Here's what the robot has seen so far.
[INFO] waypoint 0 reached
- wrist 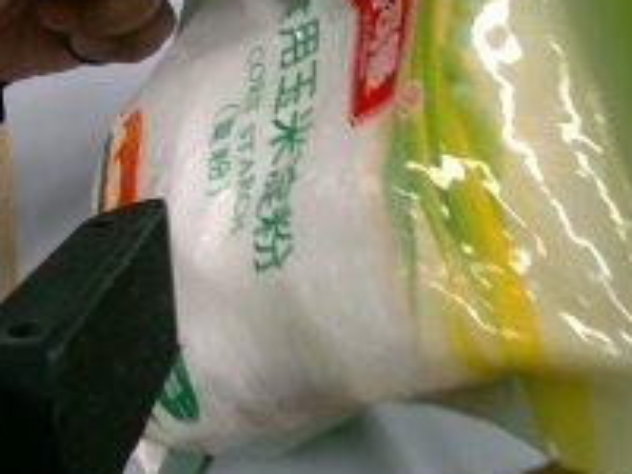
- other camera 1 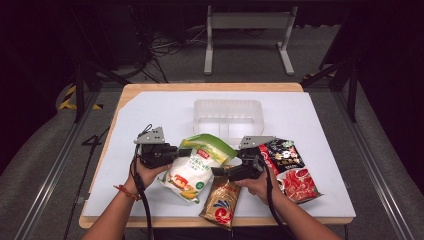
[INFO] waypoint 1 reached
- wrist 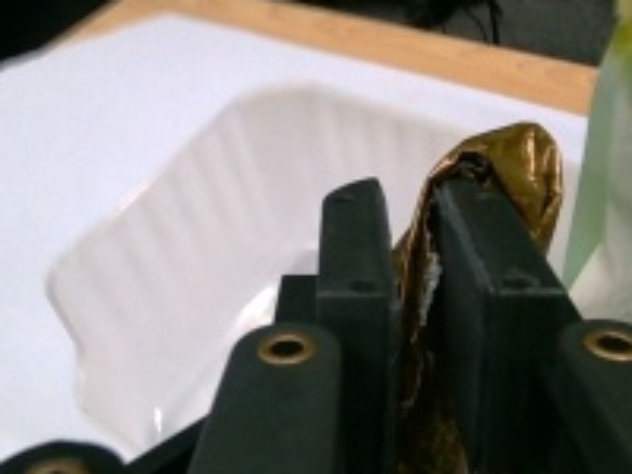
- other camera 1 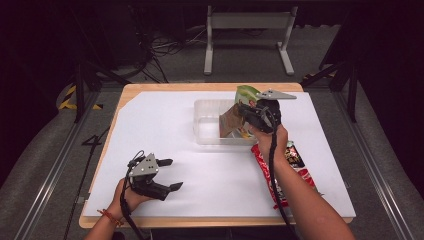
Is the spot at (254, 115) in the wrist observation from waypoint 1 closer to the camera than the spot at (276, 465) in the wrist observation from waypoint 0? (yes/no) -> No.
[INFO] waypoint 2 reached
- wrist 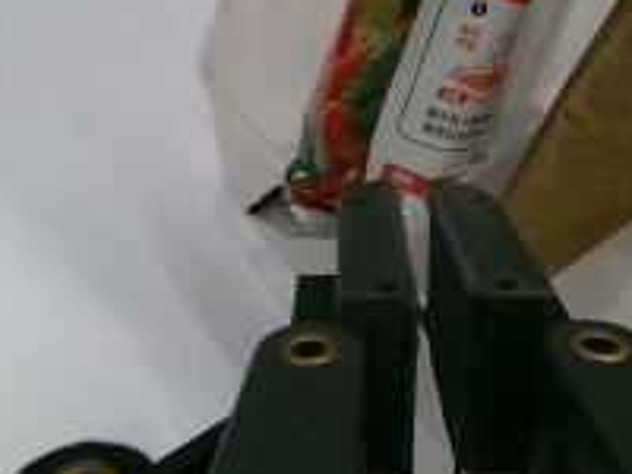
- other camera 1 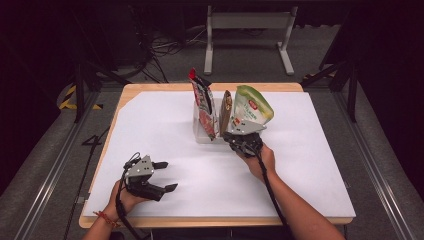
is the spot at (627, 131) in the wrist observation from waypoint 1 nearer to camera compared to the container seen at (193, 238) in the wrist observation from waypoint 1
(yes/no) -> Yes.
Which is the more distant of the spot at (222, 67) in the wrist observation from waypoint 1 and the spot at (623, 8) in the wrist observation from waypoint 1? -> The spot at (222, 67) in the wrist observation from waypoint 1.
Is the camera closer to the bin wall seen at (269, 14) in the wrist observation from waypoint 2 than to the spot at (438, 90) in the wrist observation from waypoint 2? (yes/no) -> No.
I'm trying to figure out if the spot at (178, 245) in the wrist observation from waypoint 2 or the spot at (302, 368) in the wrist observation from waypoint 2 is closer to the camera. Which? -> The spot at (302, 368) in the wrist observation from waypoint 2.
